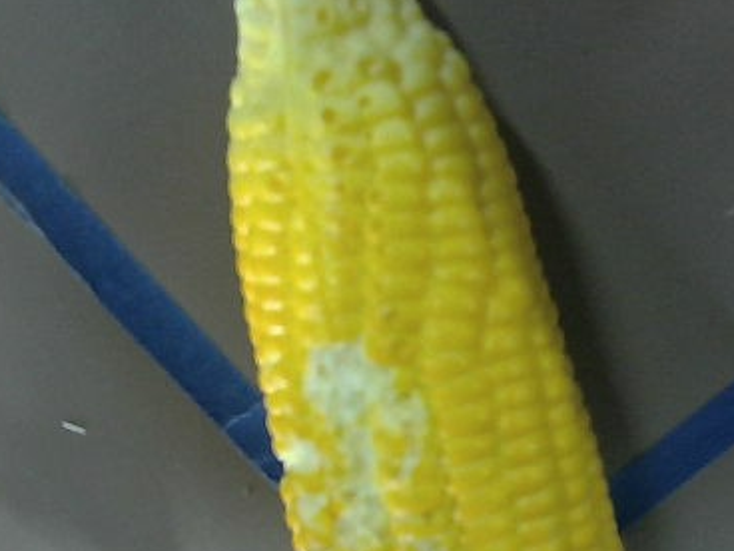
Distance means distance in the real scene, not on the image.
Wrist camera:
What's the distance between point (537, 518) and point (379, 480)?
22 mm
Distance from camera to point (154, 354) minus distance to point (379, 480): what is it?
41 mm
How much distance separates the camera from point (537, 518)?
125 mm
